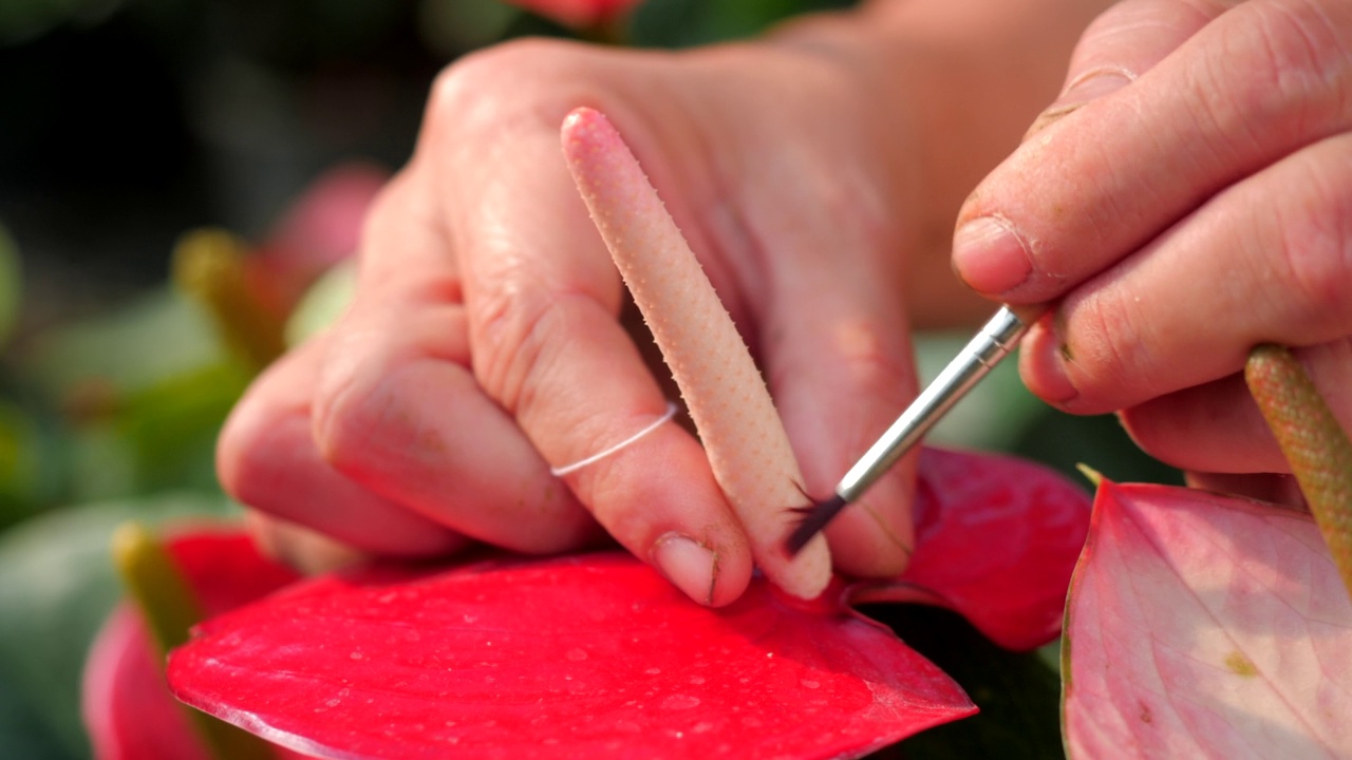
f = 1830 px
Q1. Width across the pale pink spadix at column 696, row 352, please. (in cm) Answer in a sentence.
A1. To grasp the pale pink spadix at column 696, row 352, the gripper must open about 1.0 cm.

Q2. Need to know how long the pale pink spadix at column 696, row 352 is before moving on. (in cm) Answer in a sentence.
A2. Along its longest axis, the pale pink spadix at column 696, row 352 measures 6.9 cm.

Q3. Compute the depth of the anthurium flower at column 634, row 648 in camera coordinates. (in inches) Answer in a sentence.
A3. From where the picture was taken, the anthurium flower at column 634, row 648 is about 9.2 in away.

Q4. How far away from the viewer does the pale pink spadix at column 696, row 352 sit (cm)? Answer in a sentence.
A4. From the viewpoint of this photo, the pale pink spadix at column 696, row 352 is 23.3 cm away.

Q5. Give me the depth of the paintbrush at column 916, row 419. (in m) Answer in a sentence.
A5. Measured from the camera, the paintbrush at column 916, row 419 is 0.250 m away.

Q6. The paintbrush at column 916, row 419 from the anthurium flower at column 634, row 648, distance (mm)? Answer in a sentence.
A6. The Euclidean distance from the paintbrush at column 916, row 419 to the anthurium flower at column 634, row 648 measures 50 mm.

